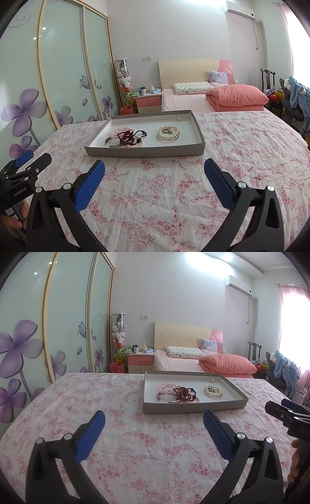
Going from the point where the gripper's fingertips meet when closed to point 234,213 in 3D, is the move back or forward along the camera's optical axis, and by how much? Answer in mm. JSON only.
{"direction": "back", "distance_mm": 91}

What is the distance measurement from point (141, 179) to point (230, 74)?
98.69 inches

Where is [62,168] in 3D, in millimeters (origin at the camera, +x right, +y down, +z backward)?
(-284, 131, -268)

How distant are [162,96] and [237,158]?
173.6cm

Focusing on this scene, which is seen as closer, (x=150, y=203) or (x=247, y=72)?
(x=150, y=203)

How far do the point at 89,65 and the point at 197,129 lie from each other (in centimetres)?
165.3

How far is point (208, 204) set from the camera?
156 mm

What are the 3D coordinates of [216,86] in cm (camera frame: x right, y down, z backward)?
(105.7, -68.2, -178.3)

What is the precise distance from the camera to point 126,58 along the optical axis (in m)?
1.914

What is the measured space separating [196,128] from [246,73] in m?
2.743

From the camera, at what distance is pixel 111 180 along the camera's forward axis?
0.772 feet

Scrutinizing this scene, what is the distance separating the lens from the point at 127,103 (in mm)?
2238

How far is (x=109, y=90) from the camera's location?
1978 millimetres

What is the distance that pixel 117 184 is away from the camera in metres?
0.224

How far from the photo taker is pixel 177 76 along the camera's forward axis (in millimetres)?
2065

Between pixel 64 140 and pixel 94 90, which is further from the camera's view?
pixel 94 90

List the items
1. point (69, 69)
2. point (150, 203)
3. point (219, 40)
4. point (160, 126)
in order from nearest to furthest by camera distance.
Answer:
point (150, 203) < point (160, 126) < point (69, 69) < point (219, 40)

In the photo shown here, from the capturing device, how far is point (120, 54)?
6.528 ft

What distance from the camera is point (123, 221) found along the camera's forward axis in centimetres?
14.8

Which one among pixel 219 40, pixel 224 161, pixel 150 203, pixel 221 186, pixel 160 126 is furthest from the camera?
pixel 219 40

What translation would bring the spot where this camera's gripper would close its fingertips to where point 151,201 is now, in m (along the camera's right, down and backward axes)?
(-0.007, 0.099, -0.054)

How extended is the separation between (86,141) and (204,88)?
1.815 m

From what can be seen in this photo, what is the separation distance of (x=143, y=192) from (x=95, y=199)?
0.336 feet

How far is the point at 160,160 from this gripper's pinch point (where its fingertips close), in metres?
0.155

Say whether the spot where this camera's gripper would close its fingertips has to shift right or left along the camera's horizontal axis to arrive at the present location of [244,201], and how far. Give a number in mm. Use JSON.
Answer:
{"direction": "right", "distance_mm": 50}

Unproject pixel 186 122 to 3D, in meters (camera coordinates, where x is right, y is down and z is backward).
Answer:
(0.115, -0.013, -0.421)
